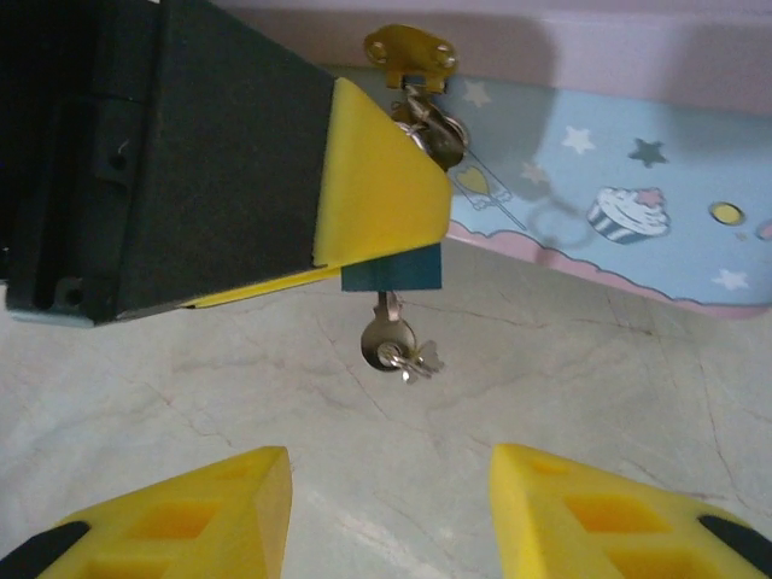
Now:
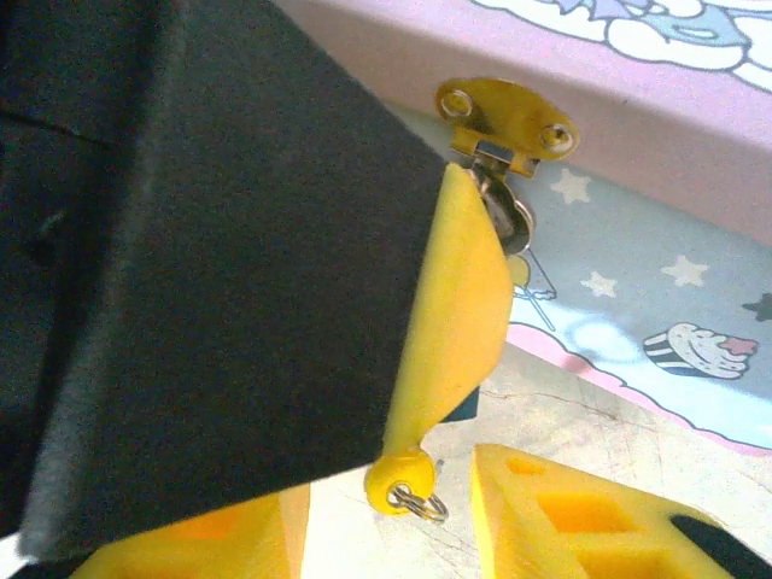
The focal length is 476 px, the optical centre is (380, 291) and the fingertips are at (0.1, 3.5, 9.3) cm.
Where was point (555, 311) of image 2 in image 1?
[517, 210]
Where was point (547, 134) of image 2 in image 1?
[437, 56]
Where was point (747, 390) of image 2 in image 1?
[682, 242]
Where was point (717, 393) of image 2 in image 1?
[664, 253]
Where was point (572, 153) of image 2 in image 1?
[459, 65]
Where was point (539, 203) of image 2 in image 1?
[463, 114]
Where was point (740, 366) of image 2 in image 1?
[662, 218]
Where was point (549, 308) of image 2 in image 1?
[512, 208]
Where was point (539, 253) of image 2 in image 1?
[482, 158]
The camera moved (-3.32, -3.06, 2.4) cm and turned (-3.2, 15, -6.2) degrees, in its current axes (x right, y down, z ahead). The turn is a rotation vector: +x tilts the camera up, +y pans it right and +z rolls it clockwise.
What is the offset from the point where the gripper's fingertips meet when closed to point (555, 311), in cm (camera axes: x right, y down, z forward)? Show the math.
Same point in image 1: (517, 210)
Lens distortion: small
Corrected for the turn = (517, 210) rotated by (3.2, -15, 6.2) degrees = (399, 194)
Disparity in x = 399 - 555 = -156 px
Pixels from centre = 399 - 380 = 19 px
Depth = (focal length * move right - pixels from centre * move ahead) / disparity = (476 * (-3.32) - 19 * 2.4) / (-156) = (-1580.32 - 45.6) / (-156) = -1625.92 / (-156) = 10.4 cm
Right of the camera = (x - centre x) * depth / focal length = (555 - 380) * 10.4 / 476 = 3.8 cm
Down from the camera = (y - centre y) * depth / focal length = (311 - 291) * 10.4 / 476 = 0.4 cm
From the fingertips = (right, down, depth) - fingertips = (3.8, 0.4, 10.4) - (0.1, 3.5, 9.3) = (3.7, -3.1, 1.1) cm
Would the fingertips close on that exact spot? no
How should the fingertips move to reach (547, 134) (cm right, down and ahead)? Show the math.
Same point in image 1: (437, 56)
Lens distortion: small
Corrected for the turn = (437, 56) rotated by (3.2, -15, 6.2) degrees = (339, 24)
Disparity in x = 339 - 547 = -208 px
Pixels from centre = 339 - 380 = -41 px
Depth = (focal length * move right - pixels from centre * move ahead) / disparity = (476 * (-3.32) - (-41) * 2.4) / (-208) = (-1580.32 - (-98.4)) / (-208) = -1481.92 / (-208) = 7.1 cm
Right of the camera = (x - centre x) * depth / focal length = (547 - 380) * 7.1 / 476 = 2.5 cm
Down from the camera = (y - centre y) * depth / focal length = (134 - 291) * 7.1 / 476 = -2.3 cm
From the fingertips = (right, down, depth) - fingertips = (2.5, -2.3, 7.1) - (0.1, 3.5, 9.3) = (2.4, -5.8, -2.2) cm
Would the fingertips close on that exact spot? no
